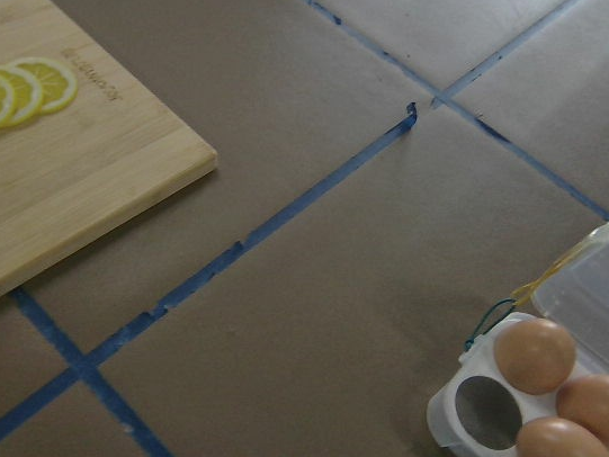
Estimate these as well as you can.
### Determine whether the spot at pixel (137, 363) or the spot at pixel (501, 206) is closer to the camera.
The spot at pixel (137, 363)

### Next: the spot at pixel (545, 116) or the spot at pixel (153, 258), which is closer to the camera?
The spot at pixel (153, 258)

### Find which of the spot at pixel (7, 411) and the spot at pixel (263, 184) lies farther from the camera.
The spot at pixel (263, 184)

